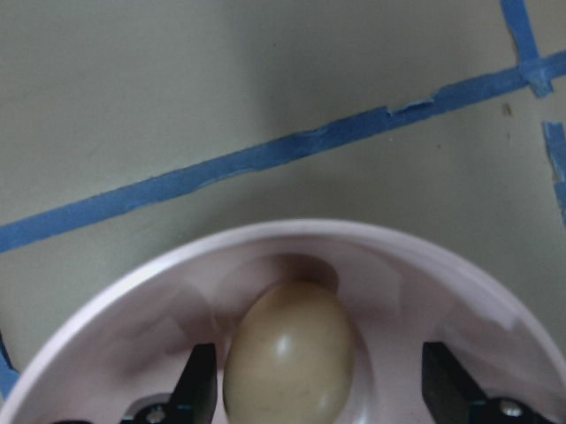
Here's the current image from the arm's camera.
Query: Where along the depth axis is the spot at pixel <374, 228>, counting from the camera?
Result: approximately 6.5 in
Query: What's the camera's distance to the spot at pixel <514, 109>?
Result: approximately 6.5 in
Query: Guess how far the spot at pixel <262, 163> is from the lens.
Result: approximately 6.4 in
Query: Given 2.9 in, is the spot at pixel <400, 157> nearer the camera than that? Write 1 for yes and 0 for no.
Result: 0
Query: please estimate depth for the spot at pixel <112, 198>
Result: approximately 6.3 in
